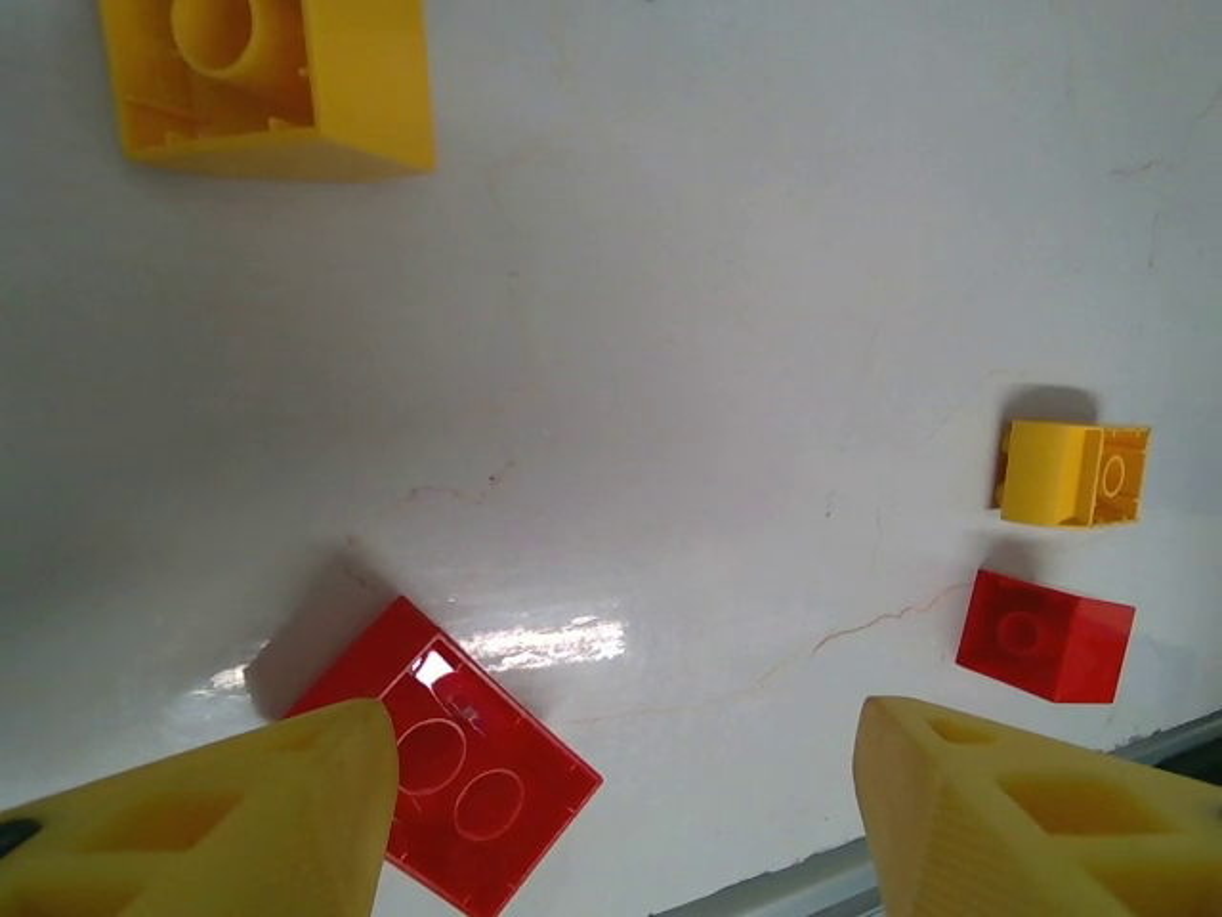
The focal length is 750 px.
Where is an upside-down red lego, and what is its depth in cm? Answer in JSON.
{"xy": [461, 755], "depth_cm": 12.2}
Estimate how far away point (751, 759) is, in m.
0.194
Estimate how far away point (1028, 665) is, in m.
0.221
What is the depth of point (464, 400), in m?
0.139
